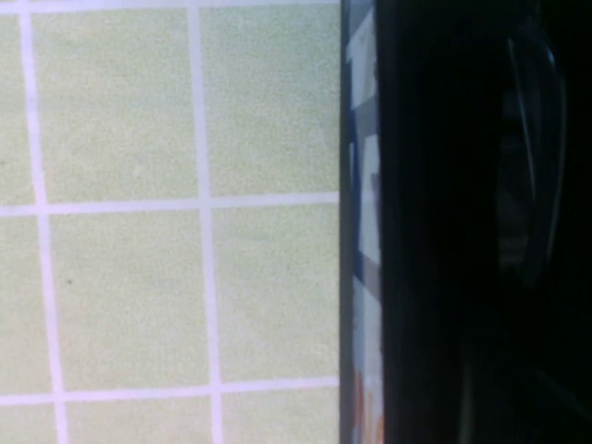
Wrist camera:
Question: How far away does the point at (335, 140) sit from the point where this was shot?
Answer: about 14.2 centimetres

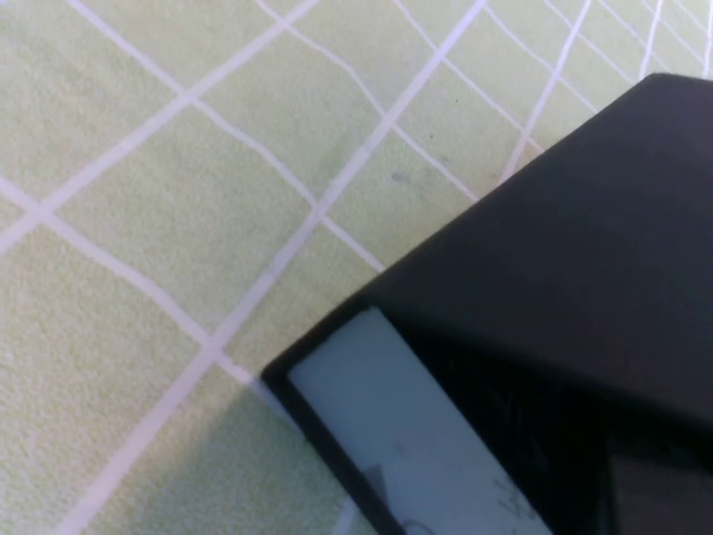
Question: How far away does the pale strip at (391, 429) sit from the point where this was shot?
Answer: about 11.7 centimetres

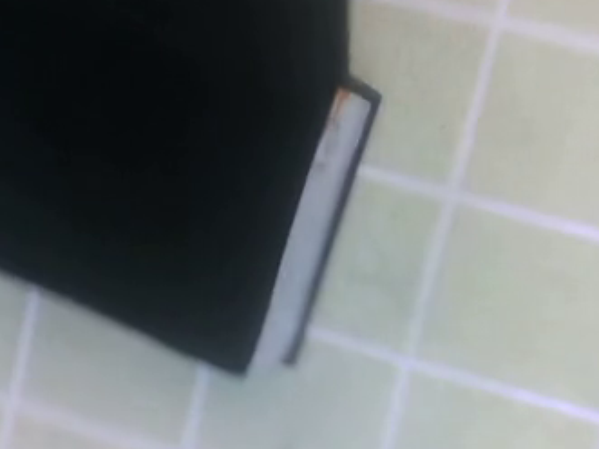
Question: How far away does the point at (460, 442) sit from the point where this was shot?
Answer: about 25.4 centimetres

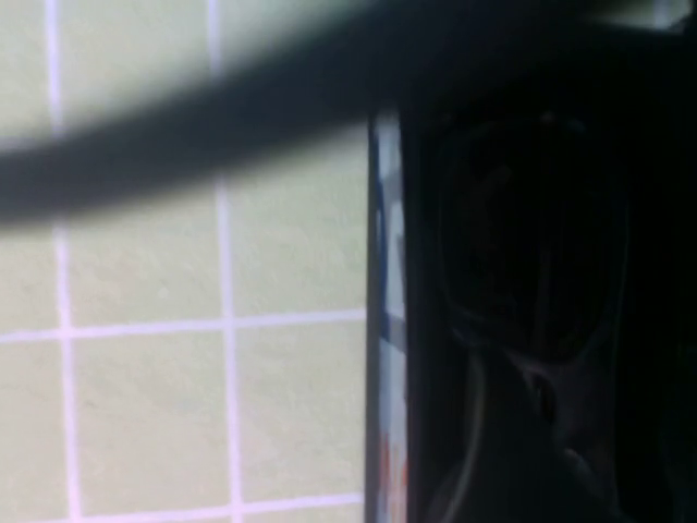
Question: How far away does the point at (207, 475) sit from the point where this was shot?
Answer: about 17.1 centimetres

